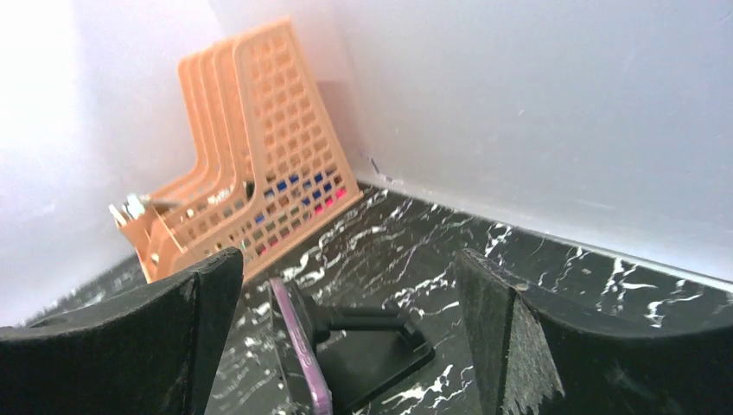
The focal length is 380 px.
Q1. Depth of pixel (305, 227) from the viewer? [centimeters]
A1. 55.5cm

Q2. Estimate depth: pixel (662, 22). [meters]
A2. 0.248m

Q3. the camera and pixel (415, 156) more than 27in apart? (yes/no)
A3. No

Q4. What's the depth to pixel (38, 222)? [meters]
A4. 0.665m

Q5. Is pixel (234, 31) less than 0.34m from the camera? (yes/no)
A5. No

